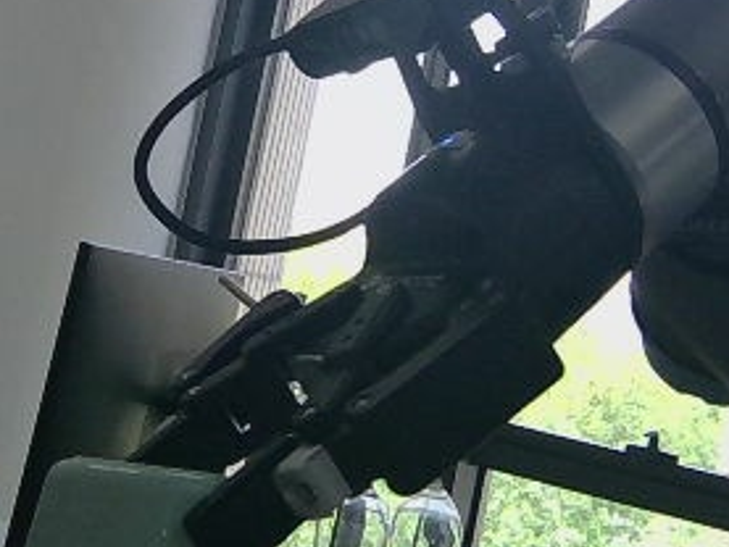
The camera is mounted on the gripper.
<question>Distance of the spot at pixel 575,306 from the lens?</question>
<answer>38.0 cm.</answer>
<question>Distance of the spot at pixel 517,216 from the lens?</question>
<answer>37.2 cm.</answer>
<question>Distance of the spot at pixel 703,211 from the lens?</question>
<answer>46.9 cm.</answer>
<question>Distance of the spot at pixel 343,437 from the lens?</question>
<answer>31.0 cm.</answer>
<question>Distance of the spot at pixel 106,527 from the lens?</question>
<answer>31.0 cm.</answer>
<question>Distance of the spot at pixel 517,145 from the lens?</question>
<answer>38.6 cm.</answer>
